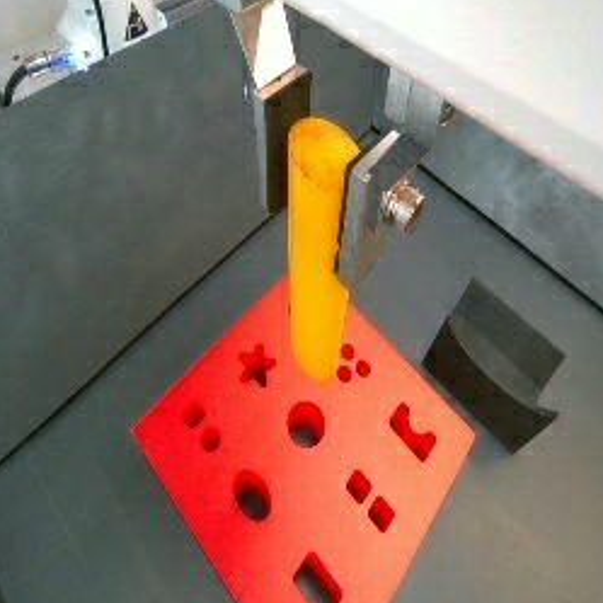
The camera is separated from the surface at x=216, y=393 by 36 cm.
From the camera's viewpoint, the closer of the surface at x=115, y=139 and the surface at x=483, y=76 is the surface at x=483, y=76.
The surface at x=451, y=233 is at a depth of 56 cm.
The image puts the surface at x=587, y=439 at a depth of 43 cm.
